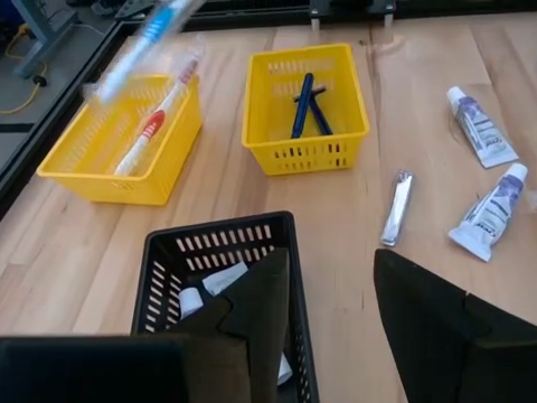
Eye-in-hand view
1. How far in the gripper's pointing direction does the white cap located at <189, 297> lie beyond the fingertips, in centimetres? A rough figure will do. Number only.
14
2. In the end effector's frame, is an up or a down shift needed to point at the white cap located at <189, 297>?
down
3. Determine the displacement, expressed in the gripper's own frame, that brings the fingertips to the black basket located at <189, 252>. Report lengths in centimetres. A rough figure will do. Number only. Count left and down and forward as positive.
(10, 8, 16)
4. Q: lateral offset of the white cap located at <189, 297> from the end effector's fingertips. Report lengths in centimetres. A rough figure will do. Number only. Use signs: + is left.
9
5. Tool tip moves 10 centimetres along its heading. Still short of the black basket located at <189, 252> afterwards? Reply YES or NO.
YES
